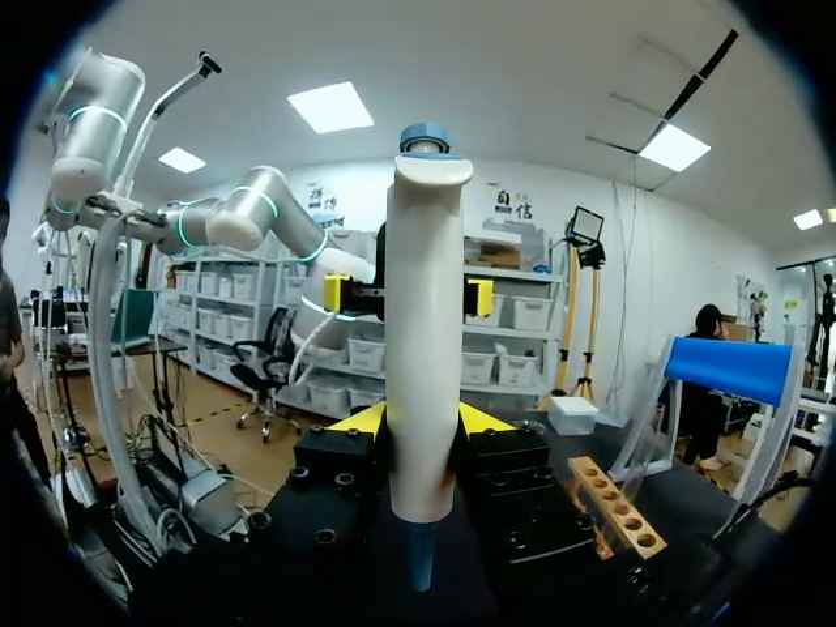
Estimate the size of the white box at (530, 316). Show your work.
Real size ≈ 22.6 cm
Edges: (529, 330), (532, 298)
Size in the image = √((532 - 529)² + (330 - 298)²) = 32 px
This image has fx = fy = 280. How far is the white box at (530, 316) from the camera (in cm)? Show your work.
Distance from the camera = focal length × real size / size in the image = 280 × 22.6 / 32 = 197.8 cm
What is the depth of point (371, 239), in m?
2.12
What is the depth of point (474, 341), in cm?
229.1
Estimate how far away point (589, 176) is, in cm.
231.5
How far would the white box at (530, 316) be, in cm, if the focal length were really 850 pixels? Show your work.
Distance from the camera = focal length × real size / size in the image = 850 × 22.6 / 32 = 600.3 cm
